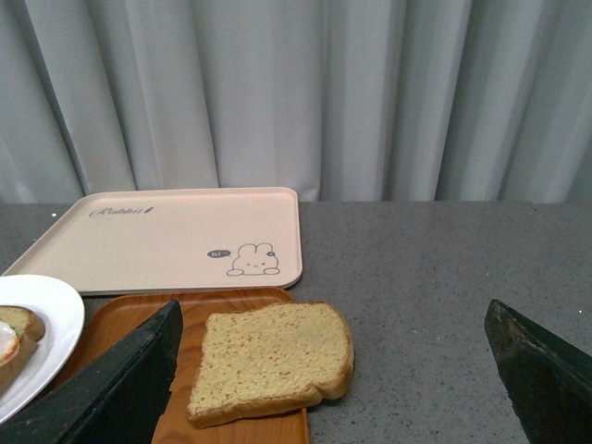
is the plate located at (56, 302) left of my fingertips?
Yes
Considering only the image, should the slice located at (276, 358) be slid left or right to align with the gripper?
right
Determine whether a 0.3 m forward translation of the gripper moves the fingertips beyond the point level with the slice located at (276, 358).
Yes
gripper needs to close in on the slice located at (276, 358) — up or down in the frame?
down
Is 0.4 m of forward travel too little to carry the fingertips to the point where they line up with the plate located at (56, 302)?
No
